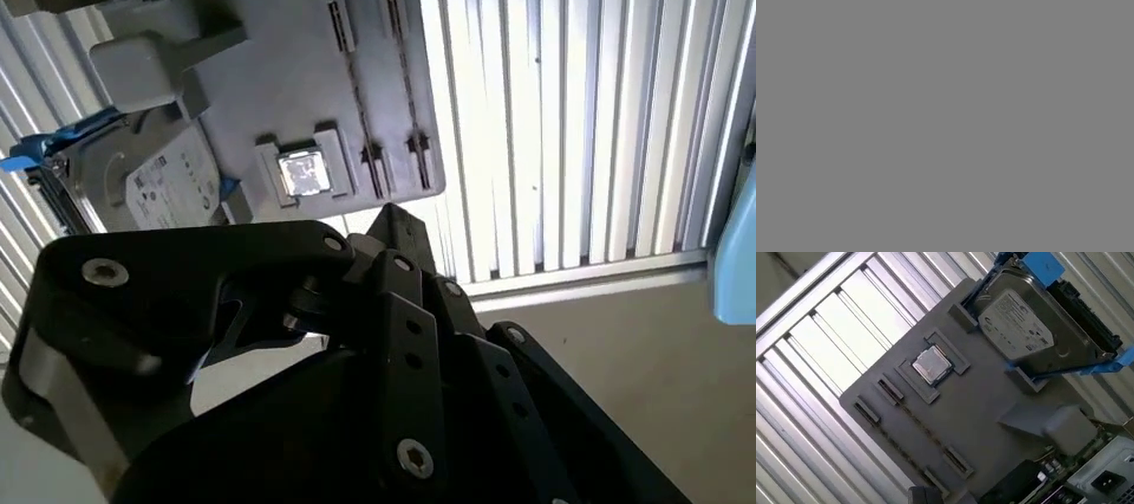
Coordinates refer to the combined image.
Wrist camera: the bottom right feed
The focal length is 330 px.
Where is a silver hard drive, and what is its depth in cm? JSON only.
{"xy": [1025, 330], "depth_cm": 28.0}
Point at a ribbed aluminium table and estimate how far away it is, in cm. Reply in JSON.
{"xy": [759, 409], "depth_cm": 37.8}
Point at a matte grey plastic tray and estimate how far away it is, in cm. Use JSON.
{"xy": [984, 401], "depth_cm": 37.1}
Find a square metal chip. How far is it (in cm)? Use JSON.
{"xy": [930, 364], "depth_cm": 35.8}
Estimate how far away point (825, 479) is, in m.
0.377
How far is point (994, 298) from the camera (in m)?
0.280
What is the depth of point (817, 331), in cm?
37.5
